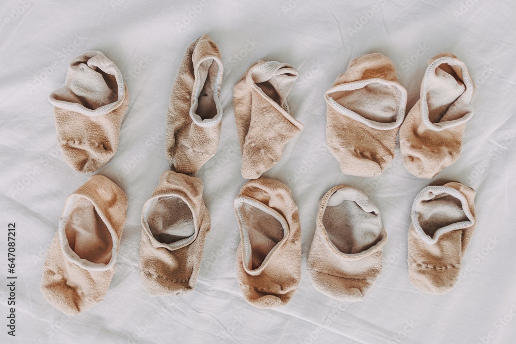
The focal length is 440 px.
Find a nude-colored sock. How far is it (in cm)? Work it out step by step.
Position in the image: (195, 109)
Edges: (186, 173), (206, 34)
Apparent size = √((206 − 186)² + (173 − 34)²) = 140 px
True size ≈ 18.0 cm
Distance = focal length × true size / apparent size = 440 × 18.0 / 140 = 56.6 cm
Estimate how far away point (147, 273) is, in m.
0.578
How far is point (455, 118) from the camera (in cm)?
57.5
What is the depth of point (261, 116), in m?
0.562
